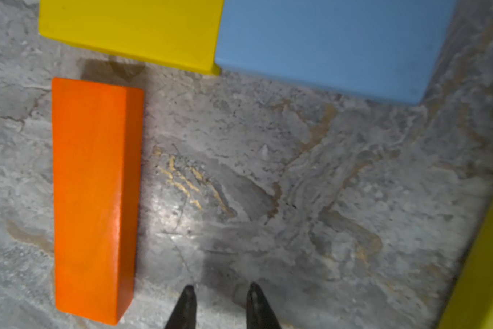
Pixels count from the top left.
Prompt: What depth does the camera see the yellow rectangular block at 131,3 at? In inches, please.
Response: 3.0 in

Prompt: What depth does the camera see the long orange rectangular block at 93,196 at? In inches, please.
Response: 3.5 in

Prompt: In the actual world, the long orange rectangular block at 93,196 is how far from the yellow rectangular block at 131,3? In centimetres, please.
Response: 6.2 cm

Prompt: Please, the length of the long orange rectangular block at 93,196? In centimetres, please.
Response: 8.8 cm

